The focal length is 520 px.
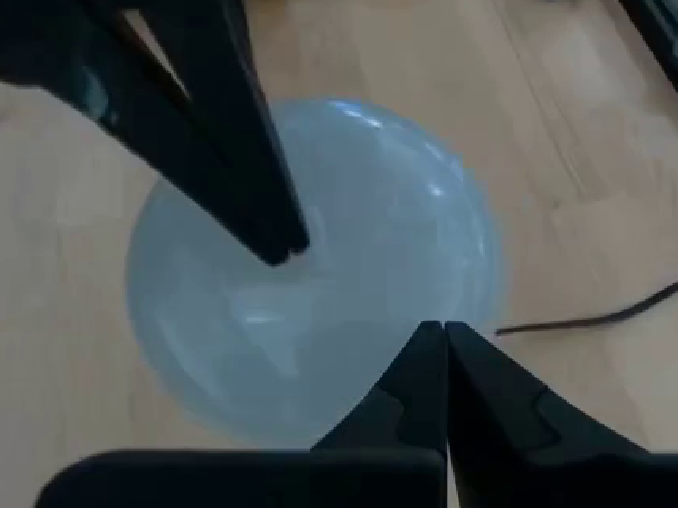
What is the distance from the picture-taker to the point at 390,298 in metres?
0.146

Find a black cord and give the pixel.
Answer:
(672,288)

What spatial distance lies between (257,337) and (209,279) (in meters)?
0.022

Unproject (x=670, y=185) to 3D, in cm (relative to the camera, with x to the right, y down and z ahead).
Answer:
(21.6, -4.4, 31.4)

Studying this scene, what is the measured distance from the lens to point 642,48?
36.8 cm

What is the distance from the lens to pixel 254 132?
0.381ft

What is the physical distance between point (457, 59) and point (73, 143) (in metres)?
0.278

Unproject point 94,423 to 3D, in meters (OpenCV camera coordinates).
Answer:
(-0.127, 0.089, 0.283)

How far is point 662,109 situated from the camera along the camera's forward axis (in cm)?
34.1

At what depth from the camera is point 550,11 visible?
39.3cm

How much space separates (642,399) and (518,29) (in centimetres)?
28.4

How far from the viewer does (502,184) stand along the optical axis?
32.6 centimetres

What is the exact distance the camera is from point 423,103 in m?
0.362

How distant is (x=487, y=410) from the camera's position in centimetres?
6.8

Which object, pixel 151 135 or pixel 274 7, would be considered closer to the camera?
pixel 151 135

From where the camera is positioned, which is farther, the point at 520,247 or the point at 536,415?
the point at 520,247

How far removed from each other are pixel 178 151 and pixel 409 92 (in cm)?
28.1

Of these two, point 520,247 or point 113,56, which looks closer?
point 113,56
